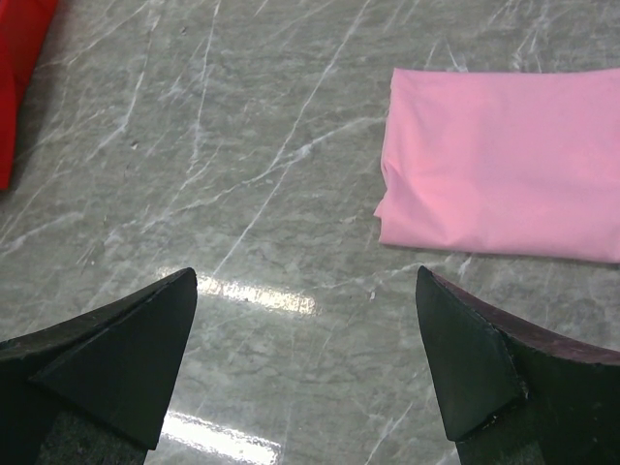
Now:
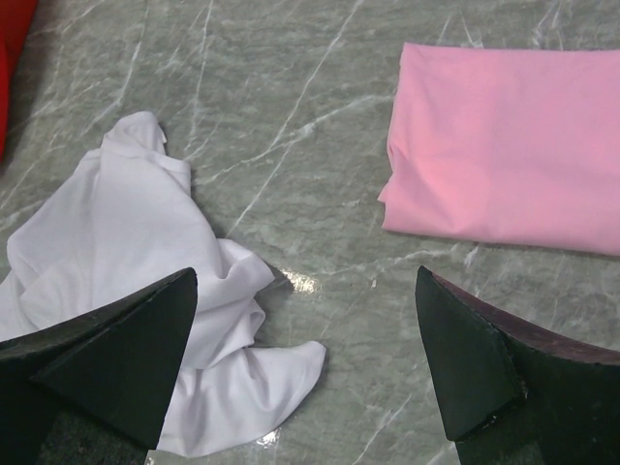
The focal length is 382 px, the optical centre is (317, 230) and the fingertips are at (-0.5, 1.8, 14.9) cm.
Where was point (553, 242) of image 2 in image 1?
[541, 251]
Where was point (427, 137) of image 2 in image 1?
[419, 155]
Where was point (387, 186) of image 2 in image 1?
[383, 202]
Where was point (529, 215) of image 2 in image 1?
[517, 226]
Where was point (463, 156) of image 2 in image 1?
[453, 172]
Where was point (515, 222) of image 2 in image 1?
[505, 232]
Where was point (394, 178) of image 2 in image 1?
[389, 194]
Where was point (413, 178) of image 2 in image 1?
[407, 194]
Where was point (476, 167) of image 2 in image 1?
[465, 182]
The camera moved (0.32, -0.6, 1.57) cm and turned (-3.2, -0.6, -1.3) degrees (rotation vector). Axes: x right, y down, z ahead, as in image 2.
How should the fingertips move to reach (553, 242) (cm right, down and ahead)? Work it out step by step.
Match in image 1: (541, 251)
Lens distortion: small
With the camera's turn undone = (541, 251) rotated by (3.2, 0.6, 1.3) degrees = (546, 235)
Disparity in x = 546 - 553 = -7 px, too small to triangulate
Depth ≈ 32.1 cm
Right of the camera ≈ 20.1 cm
Down from the camera ≈ 1.0 cm
From the fingertips = (right, down, depth) - fingertips = (20.1, 1.0, 32.1) - (-0.5, 1.8, 14.9) = (20.6, -0.8, 17.2) cm
Would the fingertips close on that exact spot? no
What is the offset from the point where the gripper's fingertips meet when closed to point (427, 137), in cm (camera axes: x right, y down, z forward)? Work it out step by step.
Match in image 1: (419, 155)
Lens distortion: small
With the camera's turn undone = (419, 155) rotated by (3.2, 0.6, 1.3) degrees = (427, 135)
Disparity in y = 135 - 137 = -2 px, too small to triangulate
Depth ≈ 36.7 cm
Right of the camera = (x - centre x) * depth / focal length = (427 - 317) * 36.7 / 382 = 10.6 cm
Down from the camera = (y - centre y) * depth / focal length = (137 - 230) * 36.7 / 382 = -8.9 cm
From the fingertips = (right, down, depth) - fingertips = (10.6, -8.9, 36.7) - (-0.5, 1.8, 14.9) = (11.1, -10.7, 21.8) cm
Would the fingertips close on that exact spot? no
